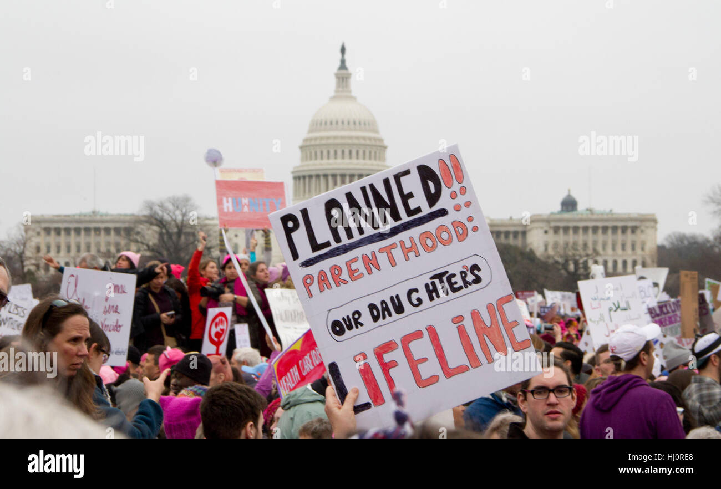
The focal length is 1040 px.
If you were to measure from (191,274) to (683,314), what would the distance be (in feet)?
20.5

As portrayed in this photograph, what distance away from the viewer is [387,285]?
12.8 ft

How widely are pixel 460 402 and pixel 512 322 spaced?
0.36m

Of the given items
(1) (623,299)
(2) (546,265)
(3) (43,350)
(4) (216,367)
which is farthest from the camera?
(2) (546,265)

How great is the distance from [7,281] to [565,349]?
457 cm

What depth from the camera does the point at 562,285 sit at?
2896 inches

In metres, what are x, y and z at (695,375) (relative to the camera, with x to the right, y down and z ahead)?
(1.76, 0.69, 5.46)

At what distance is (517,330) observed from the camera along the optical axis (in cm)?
387

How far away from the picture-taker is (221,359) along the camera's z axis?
5984 mm

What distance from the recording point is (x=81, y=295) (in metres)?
7.94

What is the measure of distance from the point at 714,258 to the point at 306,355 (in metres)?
52.6

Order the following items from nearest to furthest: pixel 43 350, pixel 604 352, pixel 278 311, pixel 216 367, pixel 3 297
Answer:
1. pixel 3 297
2. pixel 43 350
3. pixel 216 367
4. pixel 604 352
5. pixel 278 311

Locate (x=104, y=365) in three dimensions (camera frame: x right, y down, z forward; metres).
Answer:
(-1.64, 0.77, 6.66)

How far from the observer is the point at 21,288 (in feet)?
40.3

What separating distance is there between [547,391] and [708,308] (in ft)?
47.9

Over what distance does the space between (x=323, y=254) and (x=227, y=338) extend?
504 centimetres

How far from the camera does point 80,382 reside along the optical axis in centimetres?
353

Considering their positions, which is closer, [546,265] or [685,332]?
[685,332]

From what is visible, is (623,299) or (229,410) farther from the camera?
(623,299)

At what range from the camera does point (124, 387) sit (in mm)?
4562

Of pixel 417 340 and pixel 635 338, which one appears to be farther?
pixel 635 338

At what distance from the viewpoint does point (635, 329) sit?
4.78 meters
